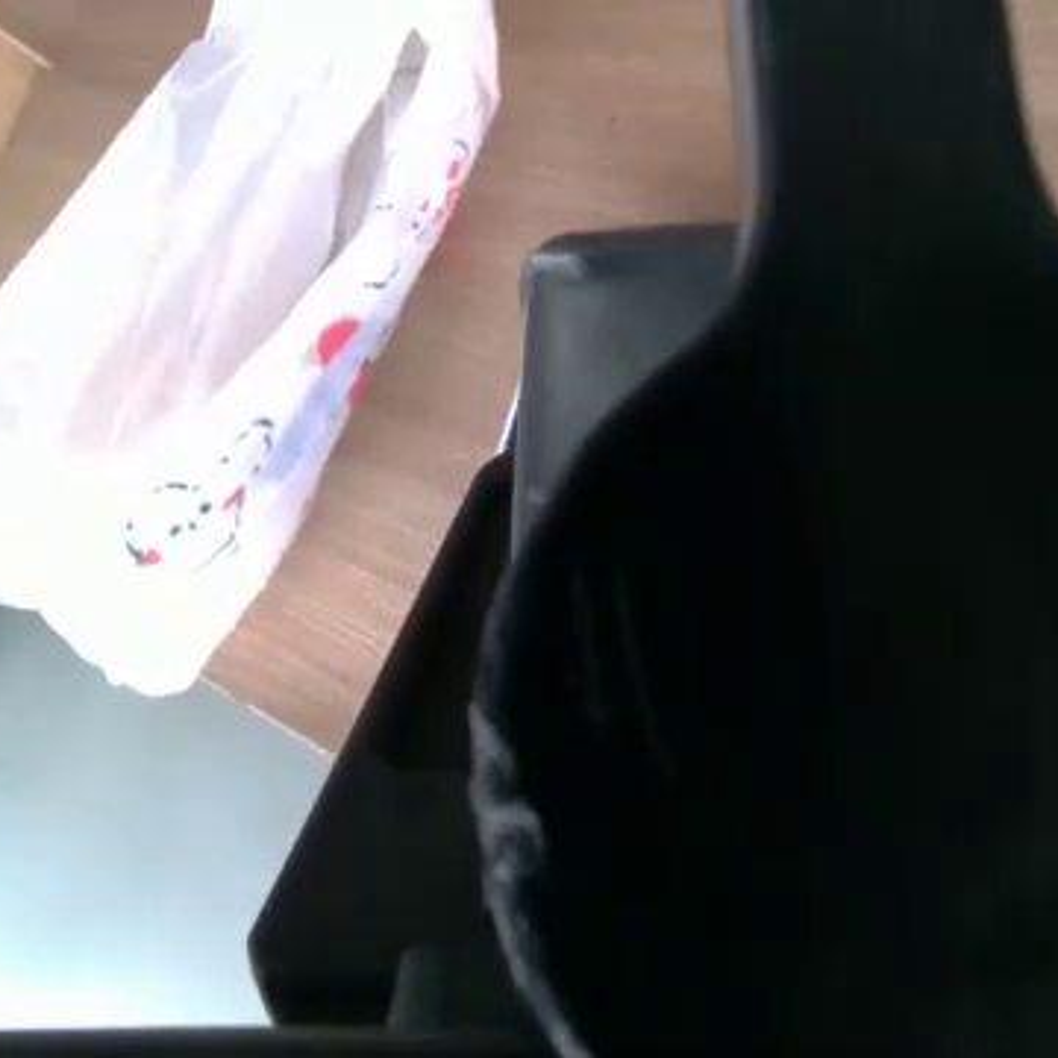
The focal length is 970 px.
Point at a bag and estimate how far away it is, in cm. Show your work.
Pixel: (151, 383)
Endpoints: (57, 220), (365, 372)
Size in the image = √((365 − 57)² + (372 − 220)²) = 343 px
Real size ≈ 16.2 cm
Distance from the camera = focal length × real size / size in the image = 970 × 16.2 / 343 = 45.8 cm
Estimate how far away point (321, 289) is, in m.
0.42
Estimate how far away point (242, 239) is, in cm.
50.3
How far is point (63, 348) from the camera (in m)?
0.46
